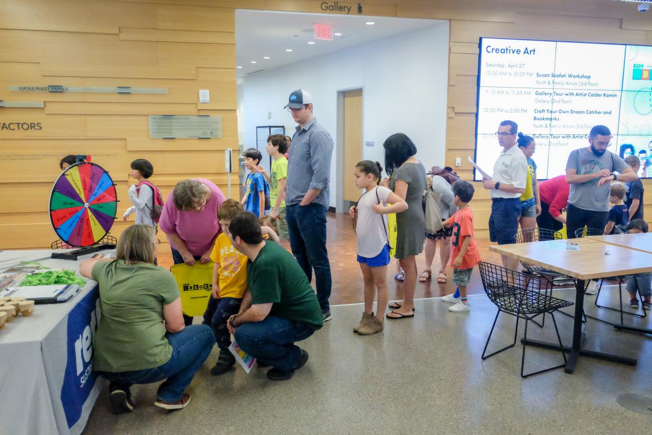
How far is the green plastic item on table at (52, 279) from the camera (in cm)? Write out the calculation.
Edge pixels: (21, 281), (85, 282)
Physical span: about 34.1 cm
Apparent span = sqrt((85 - 21)^2 + (282 - 281)^2) = 64 px
Focal length: about 490 px
Distance = focal length * physical span / apparent span = 490 * 34.1 / 64 = 261.1 cm
